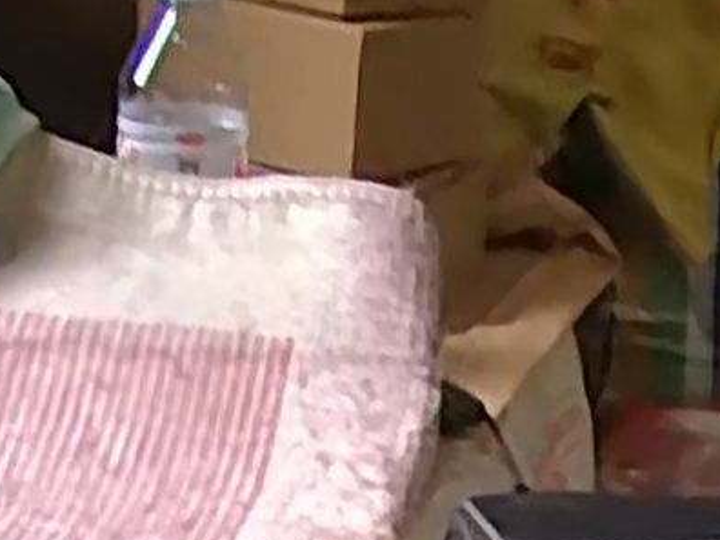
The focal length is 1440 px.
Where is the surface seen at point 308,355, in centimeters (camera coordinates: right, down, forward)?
(-1.9, 3.2, 54.8)

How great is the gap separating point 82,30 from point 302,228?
50.9 centimetres

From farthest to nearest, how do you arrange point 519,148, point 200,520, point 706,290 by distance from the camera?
1. point 706,290
2. point 519,148
3. point 200,520

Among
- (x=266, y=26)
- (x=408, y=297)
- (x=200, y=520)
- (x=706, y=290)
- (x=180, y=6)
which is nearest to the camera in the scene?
(x=200, y=520)

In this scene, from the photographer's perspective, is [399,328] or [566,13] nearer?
[399,328]

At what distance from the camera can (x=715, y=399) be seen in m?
1.364

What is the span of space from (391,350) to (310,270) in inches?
2.07

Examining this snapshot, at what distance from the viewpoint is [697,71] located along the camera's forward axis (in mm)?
1149

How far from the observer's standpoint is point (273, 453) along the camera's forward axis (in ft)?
1.741

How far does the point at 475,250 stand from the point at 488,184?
52mm

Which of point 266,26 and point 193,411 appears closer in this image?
point 193,411

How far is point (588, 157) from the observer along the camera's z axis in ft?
3.769

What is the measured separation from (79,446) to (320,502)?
9.4cm

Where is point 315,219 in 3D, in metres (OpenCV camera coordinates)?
(-0.018, -0.021, 0.594)

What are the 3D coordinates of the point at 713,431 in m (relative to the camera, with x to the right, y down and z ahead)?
(0.326, 0.150, 1.315)

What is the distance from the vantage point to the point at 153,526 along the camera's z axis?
0.503m

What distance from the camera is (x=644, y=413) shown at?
1.318m

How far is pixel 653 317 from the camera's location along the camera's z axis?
135.4 cm

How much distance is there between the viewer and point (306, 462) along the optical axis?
0.522m

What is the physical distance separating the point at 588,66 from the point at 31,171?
0.592 m

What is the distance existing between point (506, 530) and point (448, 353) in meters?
0.574

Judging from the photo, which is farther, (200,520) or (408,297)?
(408,297)

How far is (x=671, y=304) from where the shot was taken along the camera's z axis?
1343 mm
